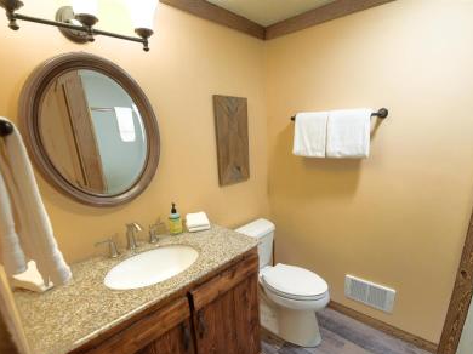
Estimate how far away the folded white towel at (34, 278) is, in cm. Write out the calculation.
Edge pixels: (28, 262), (50, 289)
Actual size: about 13.5 cm
Size in pixels = sqrt((50 - 28)^2 + (289 - 262)^2) = 35 px
Focal length: about 250 px
Depth = focal length * actual size / size in pixels = 250 * 13.5 / 35 = 96.4 cm
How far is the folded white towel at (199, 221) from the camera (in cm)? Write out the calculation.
Edge pixels: (185, 222), (210, 222)
Actual size: about 15.5 cm
Size in pixels = 210 - 185 = 25 px
Depth = focal length * actual size / size in pixels = 250 * 15.5 / 25 = 155.0 cm
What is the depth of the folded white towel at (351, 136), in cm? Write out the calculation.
Edge pixels: (350, 108), (349, 158)
Actual size: about 31.3 cm
Size in pixels = sqrt((350 - 349)^2 + (158 - 108)^2) = 50 px
Depth = focal length * actual size / size in pixels = 250 * 31.3 / 50 = 156.5 cm
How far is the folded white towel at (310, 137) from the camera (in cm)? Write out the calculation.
Edge pixels: (310, 111), (310, 157)
Actual size: about 32.2 cm
Size in pixels = 157 - 111 = 46 px
Depth = focal length * actual size / size in pixels = 250 * 32.2 / 46 = 175.0 cm
